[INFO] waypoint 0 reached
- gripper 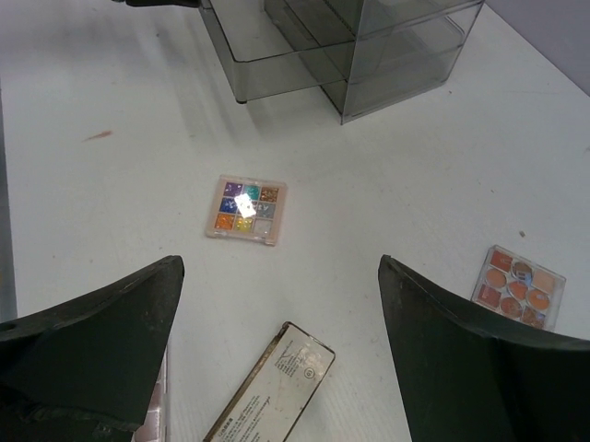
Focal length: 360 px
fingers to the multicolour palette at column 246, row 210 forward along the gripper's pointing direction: 16.7 centimeters
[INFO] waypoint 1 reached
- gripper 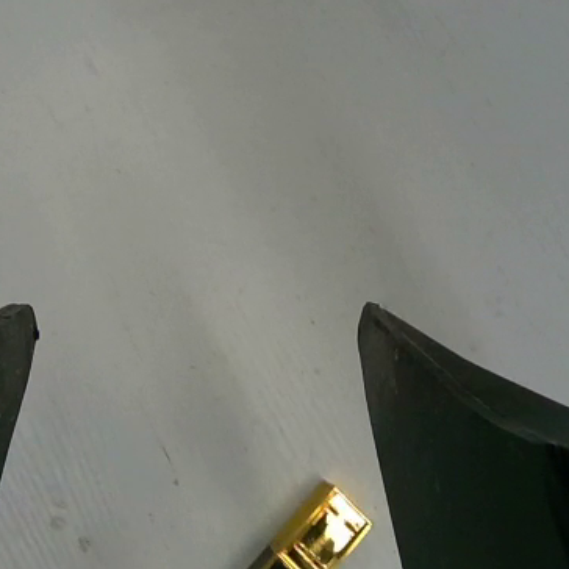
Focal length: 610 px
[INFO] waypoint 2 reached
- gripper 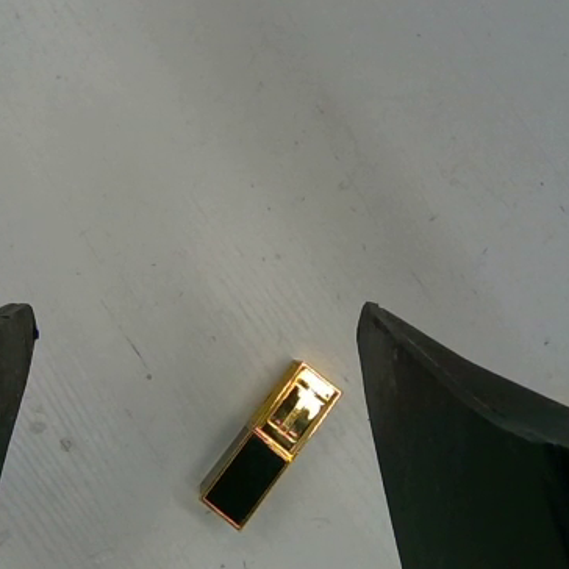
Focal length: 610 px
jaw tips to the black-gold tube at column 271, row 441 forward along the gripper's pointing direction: 2.2 centimeters
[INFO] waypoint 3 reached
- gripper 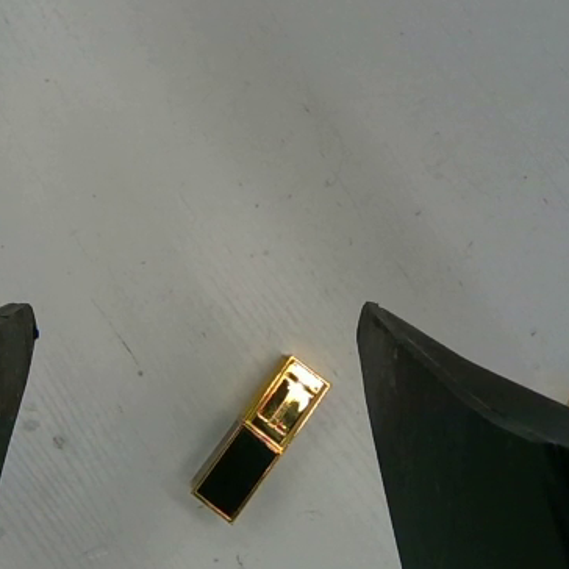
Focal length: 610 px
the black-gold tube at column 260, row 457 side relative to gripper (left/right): Right
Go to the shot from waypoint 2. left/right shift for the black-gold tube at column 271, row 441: 2.8 centimeters right
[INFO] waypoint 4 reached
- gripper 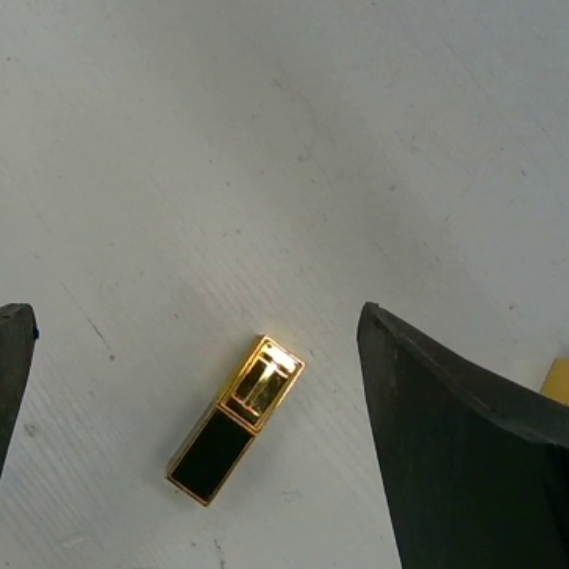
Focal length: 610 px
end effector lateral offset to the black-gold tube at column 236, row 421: 1.3 centimeters right
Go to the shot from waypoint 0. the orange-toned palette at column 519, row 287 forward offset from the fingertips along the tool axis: 8.8 centimeters
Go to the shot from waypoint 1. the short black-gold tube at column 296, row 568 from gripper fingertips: 16.1 centimeters
